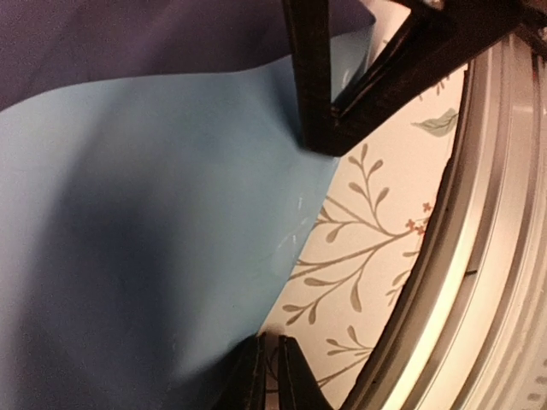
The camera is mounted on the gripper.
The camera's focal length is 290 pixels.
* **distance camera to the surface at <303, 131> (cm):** 9.6
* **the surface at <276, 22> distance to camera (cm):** 11.5
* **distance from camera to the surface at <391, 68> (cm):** 7.8
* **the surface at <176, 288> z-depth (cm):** 9.0
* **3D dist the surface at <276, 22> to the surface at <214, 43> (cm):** 3.0
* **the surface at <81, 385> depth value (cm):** 7.6
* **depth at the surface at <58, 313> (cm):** 7.8
